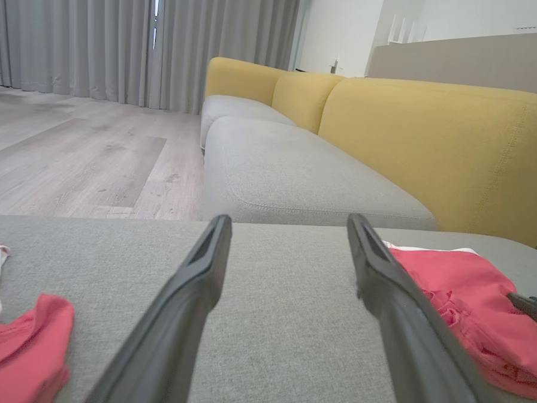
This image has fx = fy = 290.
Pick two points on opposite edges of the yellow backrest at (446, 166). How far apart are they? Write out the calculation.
True span ≈ 41.1 cm
Edge pixels: (437, 221), (461, 85)
Apparent span = √((461 − 437)² + (221 − 85)²) = 138 px
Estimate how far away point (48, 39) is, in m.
2.791
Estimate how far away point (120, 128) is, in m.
2.192
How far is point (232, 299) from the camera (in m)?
0.264
